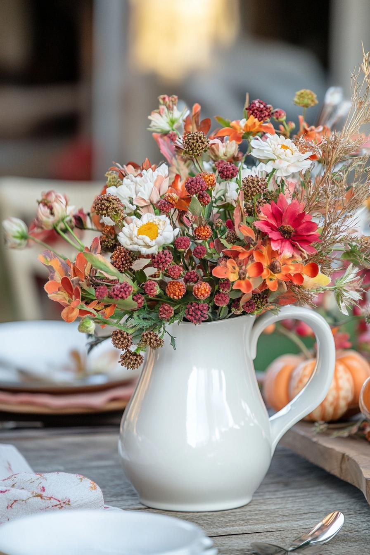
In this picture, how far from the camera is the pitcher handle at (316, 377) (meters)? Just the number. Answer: 1.035
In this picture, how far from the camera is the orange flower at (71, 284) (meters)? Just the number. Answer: 0.914
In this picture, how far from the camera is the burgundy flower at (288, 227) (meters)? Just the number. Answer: 0.899
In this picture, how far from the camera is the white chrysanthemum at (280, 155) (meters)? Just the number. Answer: 0.915
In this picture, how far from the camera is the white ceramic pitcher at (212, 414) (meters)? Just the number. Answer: 0.973
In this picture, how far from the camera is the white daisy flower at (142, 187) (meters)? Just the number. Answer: 0.923
